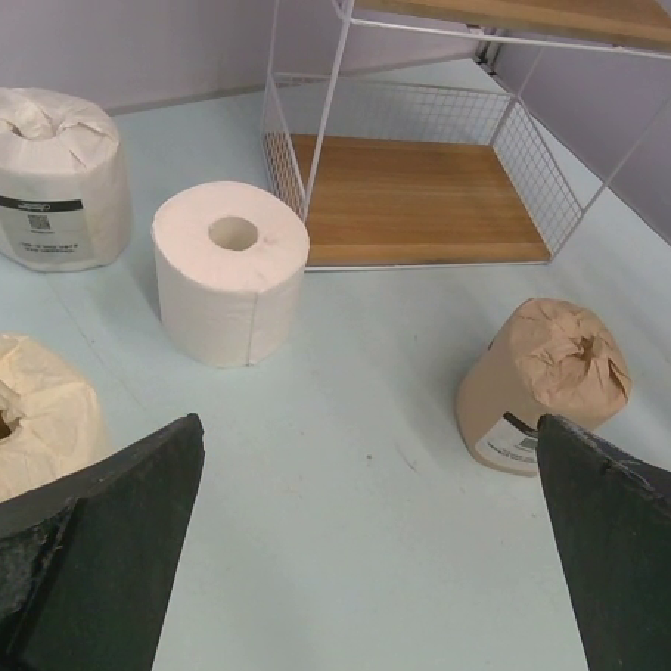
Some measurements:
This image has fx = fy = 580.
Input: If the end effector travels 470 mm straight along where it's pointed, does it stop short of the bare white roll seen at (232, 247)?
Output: no
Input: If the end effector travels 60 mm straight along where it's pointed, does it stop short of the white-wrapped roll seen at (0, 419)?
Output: yes
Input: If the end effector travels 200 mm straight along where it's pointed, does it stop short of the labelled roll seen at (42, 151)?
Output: yes
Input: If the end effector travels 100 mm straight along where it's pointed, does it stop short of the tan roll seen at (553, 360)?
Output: yes
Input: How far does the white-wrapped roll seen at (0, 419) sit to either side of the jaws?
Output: left: 20.6 cm
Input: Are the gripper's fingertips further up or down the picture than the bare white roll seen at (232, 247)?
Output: down
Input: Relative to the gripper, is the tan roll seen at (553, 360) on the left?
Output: no
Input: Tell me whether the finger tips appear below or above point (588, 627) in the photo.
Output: above
